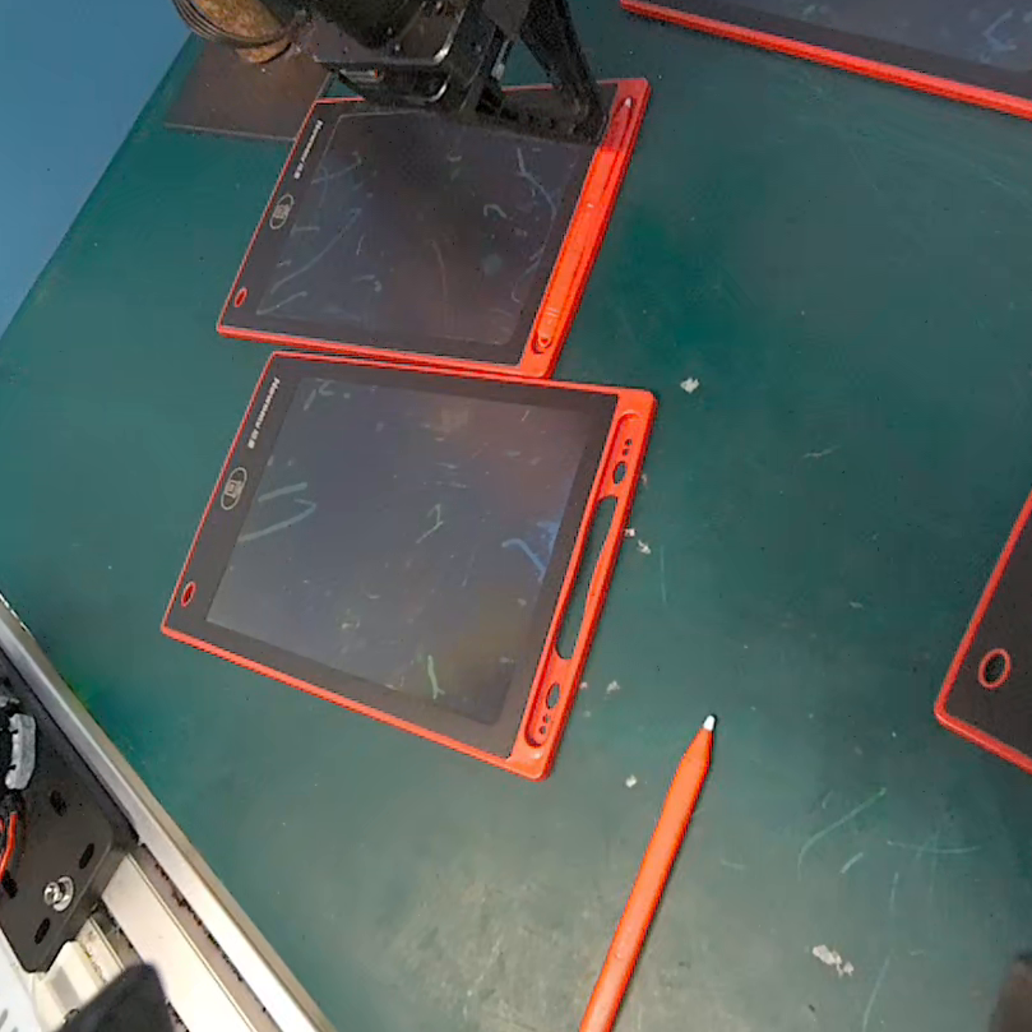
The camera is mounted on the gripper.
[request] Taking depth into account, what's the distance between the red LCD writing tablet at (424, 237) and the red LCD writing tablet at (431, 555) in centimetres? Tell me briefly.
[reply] Roughly 16.3 centimetres in a straight line.
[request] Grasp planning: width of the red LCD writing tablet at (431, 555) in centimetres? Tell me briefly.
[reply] About 14.6 centimetres across.
